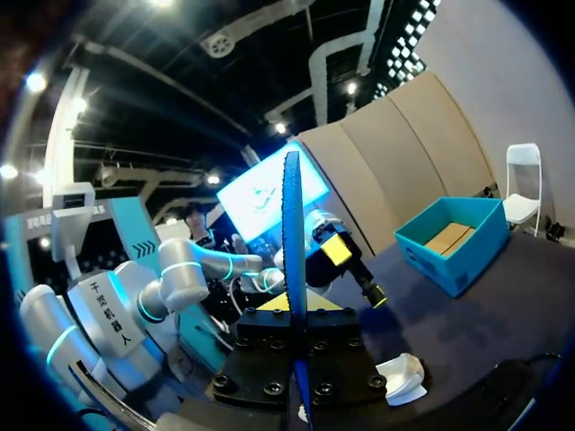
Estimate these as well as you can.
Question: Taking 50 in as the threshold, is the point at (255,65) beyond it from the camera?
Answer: yes

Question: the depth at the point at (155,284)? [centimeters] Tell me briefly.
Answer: The point at (155,284) is at a depth of 41.4 cm.

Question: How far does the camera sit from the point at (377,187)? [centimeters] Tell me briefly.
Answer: From the viewpoint of this photo, the point at (377,187) is 216.6 cm away.

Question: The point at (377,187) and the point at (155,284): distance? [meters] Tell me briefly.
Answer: The estimated distance from the point at (155,284) to the point at (377,187) is 2.307 m.

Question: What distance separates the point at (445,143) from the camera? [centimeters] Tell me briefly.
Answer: The point at (445,143) has a depth from the camera of 176.2 cm.

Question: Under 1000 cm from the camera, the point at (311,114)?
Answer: yes

